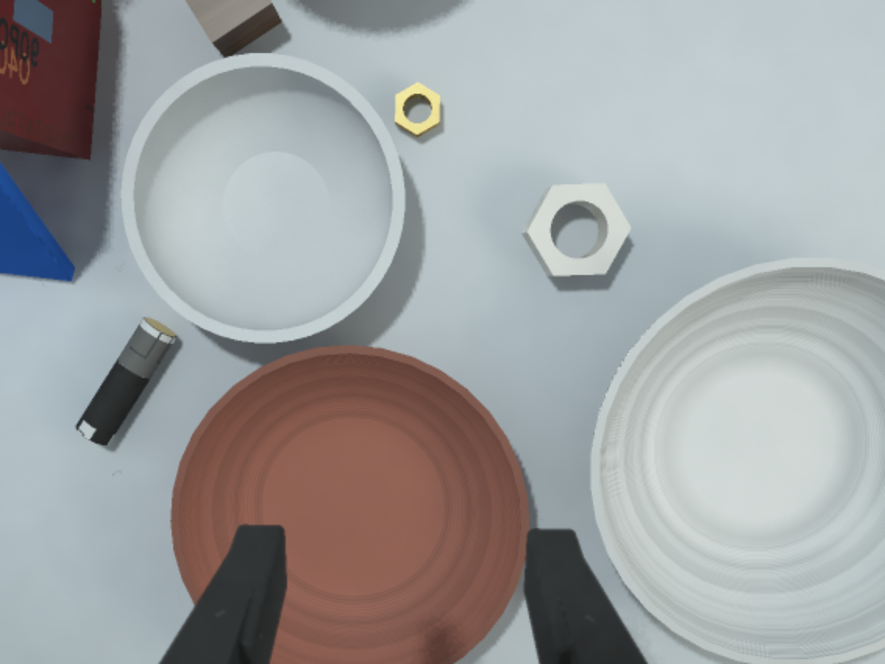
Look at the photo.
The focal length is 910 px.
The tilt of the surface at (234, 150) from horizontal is 28 degrees.
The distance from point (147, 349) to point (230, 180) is 7.0 centimetres.
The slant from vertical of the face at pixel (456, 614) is 43 degrees.
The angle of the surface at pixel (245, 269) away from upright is 61 degrees.
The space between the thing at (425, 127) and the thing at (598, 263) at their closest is 4.6 centimetres.
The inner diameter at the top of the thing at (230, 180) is 8.8 centimetres.
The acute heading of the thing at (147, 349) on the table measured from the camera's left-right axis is 56 degrees.
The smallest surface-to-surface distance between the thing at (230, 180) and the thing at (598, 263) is 4.6 centimetres.
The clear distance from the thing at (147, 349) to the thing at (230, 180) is 1.8 centimetres.
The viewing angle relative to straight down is 5 degrees.
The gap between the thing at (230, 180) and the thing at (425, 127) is 1.3 centimetres.
